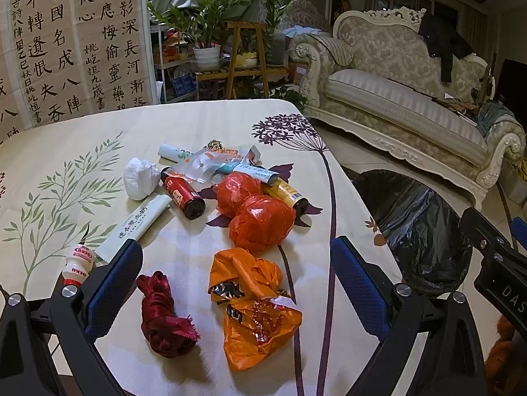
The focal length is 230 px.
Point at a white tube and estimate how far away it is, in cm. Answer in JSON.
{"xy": [142, 222], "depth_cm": 20.1}
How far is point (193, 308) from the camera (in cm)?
15.2
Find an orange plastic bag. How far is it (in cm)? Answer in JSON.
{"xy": [255, 305], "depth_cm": 12.3}
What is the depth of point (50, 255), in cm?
17.3
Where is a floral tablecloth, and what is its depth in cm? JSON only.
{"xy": [43, 150], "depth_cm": 33.6}
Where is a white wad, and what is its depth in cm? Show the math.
Location: (140, 178)
Edges: (135, 200), (145, 159)
Size in the image = √((145 - 135)² + (200 - 159)²) = 42 px
Real size ≈ 4.4 cm
Distance = focal length × real size / size in the image = 230 × 4.4 / 42 = 24.1 cm
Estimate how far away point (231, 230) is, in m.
0.182
